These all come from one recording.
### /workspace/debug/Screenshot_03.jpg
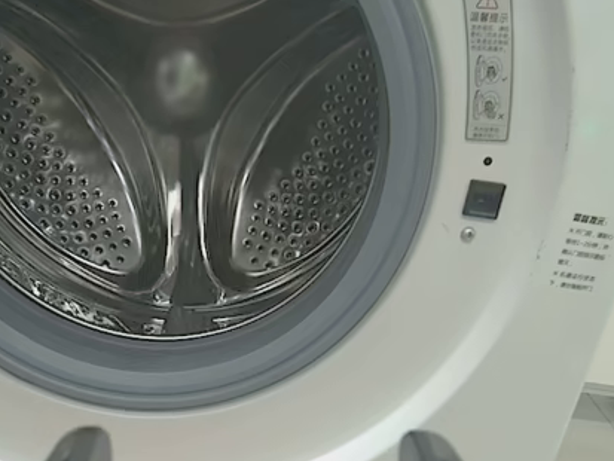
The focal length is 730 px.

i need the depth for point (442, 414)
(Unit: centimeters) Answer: 44.3
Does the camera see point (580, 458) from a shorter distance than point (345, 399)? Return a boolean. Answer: False
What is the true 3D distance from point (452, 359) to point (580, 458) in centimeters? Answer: 64.7
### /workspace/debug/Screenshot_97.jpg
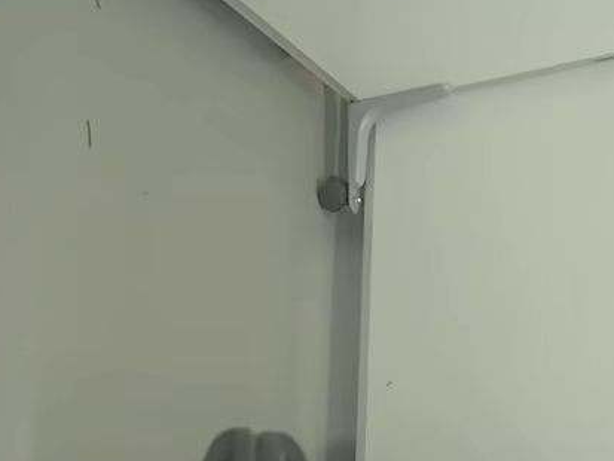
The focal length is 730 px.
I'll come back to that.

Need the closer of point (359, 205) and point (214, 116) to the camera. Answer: point (214, 116)
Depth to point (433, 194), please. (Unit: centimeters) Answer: 116.9
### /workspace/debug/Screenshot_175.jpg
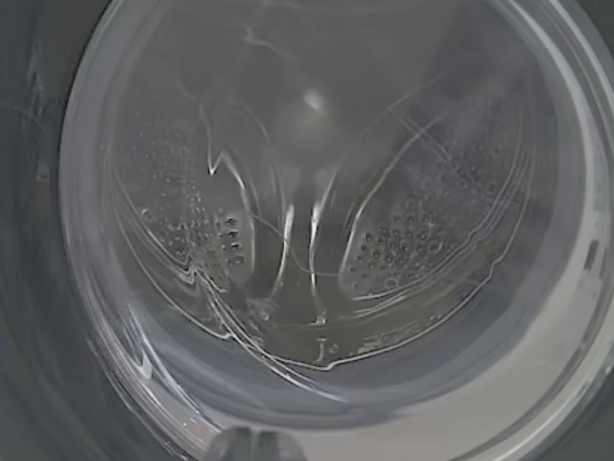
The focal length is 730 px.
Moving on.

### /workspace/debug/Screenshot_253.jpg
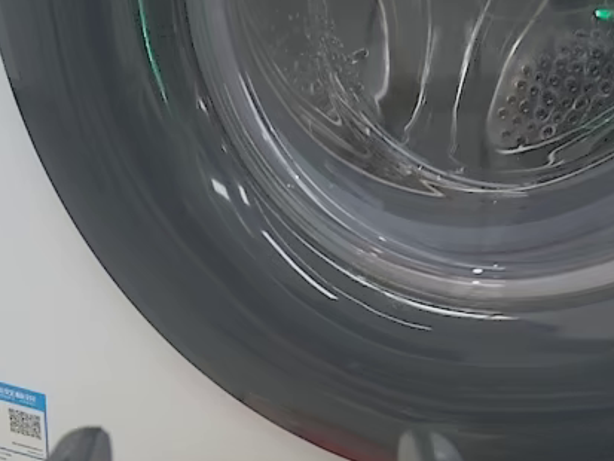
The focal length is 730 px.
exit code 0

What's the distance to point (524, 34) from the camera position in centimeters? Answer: 39.3
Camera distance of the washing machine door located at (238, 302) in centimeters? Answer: 42.0
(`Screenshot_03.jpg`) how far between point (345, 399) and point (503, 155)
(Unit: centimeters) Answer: 16.9
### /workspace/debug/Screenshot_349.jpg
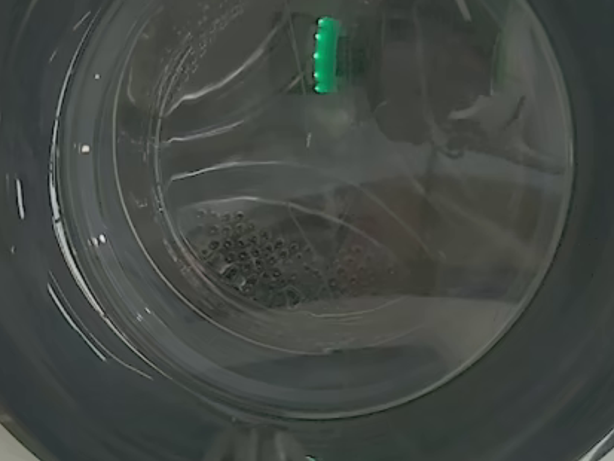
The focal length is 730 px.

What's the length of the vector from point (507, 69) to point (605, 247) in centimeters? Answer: 11.1
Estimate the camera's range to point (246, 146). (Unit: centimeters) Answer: 46.1
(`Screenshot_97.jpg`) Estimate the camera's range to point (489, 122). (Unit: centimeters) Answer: 115.5
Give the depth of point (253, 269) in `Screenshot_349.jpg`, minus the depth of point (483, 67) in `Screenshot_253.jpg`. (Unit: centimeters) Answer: 6.7
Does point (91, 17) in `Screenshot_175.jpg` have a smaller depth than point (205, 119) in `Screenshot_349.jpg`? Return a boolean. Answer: True
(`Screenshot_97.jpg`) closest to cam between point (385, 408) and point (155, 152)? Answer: point (155, 152)
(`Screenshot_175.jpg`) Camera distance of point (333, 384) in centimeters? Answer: 46.4
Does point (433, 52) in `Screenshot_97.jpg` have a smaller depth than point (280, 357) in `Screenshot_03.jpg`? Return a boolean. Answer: False
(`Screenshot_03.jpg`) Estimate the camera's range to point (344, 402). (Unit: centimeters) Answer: 45.3
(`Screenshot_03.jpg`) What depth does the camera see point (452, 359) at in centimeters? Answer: 44.3
